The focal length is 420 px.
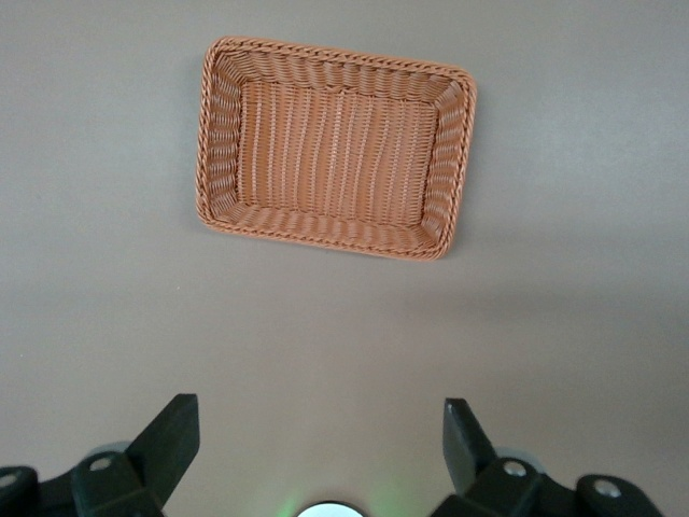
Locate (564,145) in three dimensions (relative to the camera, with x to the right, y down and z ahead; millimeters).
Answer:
(302, -164, 578)

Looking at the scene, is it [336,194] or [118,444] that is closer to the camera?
[336,194]

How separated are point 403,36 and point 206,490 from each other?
2.569 feet

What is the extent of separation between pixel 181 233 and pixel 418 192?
0.36 meters

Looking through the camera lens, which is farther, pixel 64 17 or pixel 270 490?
pixel 270 490

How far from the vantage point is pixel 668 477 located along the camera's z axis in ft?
2.21

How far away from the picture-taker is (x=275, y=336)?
652 millimetres

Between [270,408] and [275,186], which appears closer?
[275,186]

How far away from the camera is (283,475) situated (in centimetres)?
70.1

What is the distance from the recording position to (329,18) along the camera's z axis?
0.56m

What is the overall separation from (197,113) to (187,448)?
1.798 ft

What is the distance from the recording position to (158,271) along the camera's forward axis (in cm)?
63.9

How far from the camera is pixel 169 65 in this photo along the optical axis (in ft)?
1.90

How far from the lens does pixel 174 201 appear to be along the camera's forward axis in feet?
2.02

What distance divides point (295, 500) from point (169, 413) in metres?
0.68

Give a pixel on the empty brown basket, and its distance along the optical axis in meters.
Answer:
(215, 161), 0.563 meters

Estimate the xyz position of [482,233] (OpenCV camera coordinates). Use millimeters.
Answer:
(197, -44, 607)

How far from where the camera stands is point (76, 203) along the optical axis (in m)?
0.62
